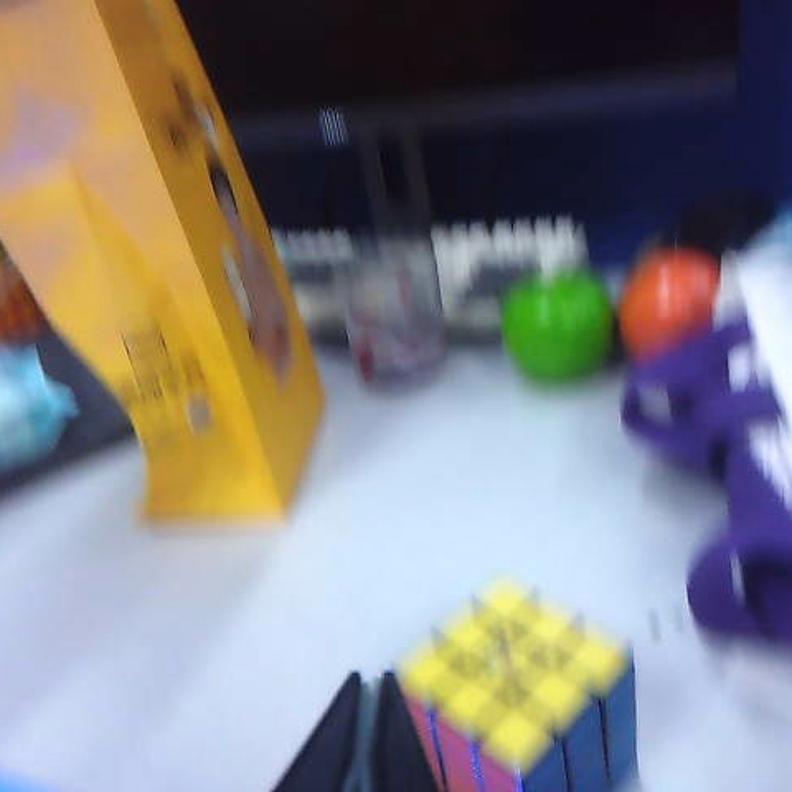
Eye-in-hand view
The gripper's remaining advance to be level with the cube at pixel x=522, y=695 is 8.9 centimetres.
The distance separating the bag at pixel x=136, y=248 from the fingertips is 32.5 centimetres.
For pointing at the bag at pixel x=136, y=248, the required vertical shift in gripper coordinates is down.
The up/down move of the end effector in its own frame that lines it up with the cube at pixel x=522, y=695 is 12.1 centimetres down.
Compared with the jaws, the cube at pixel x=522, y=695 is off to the right.
